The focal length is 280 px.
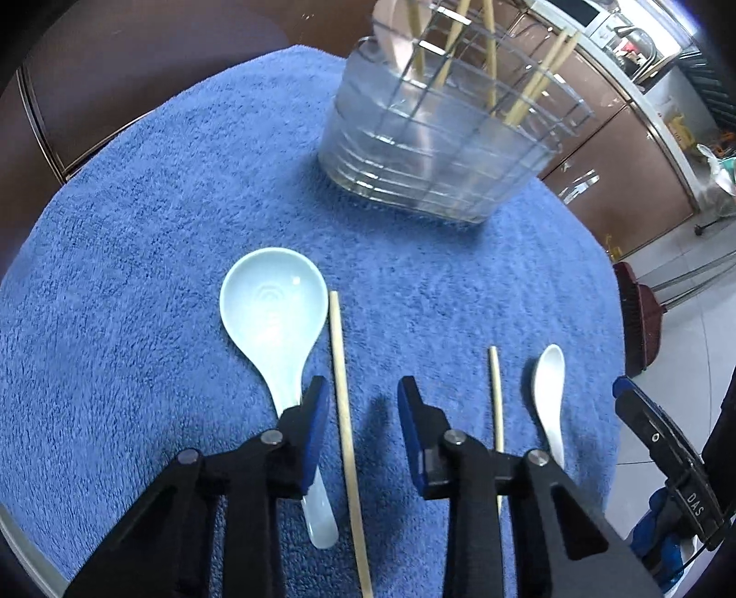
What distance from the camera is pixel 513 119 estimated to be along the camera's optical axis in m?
0.106

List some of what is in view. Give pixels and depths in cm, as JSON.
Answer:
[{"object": "pale blue spoon", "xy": [272, 313], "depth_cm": 12.1}, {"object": "chopstick", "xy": [343, 405], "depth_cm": 12.8}, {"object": "white spoon", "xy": [550, 391], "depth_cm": 16.7}, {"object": "holder", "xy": [433, 152], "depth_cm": 13.5}, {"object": "blue towel", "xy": [138, 258], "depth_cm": 11.7}]

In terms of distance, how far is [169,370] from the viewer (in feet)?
0.356

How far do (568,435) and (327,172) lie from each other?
0.283 metres

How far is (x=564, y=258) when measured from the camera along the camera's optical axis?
10.07 inches

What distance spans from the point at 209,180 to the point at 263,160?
0.039 metres

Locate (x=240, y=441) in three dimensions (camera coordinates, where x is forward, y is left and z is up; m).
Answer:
(0.111, 0.057, -0.061)

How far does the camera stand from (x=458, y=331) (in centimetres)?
17.0

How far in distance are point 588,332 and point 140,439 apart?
376 mm

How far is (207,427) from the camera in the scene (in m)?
0.107

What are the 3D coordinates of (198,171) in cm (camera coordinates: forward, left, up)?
(14.5, 10.7, 9.0)

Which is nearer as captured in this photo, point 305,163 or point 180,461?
point 180,461

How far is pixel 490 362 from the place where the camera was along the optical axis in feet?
0.561

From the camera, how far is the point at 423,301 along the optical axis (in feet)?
0.552

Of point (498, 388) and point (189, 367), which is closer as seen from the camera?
point (189, 367)

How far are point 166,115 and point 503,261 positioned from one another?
0.310 meters

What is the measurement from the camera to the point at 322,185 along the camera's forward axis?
172mm

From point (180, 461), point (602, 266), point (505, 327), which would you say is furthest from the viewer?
point (602, 266)
